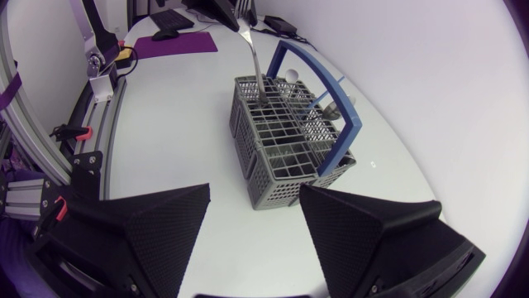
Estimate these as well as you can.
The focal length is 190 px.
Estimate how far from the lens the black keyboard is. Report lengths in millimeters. 810
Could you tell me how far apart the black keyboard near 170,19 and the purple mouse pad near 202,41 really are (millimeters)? 375
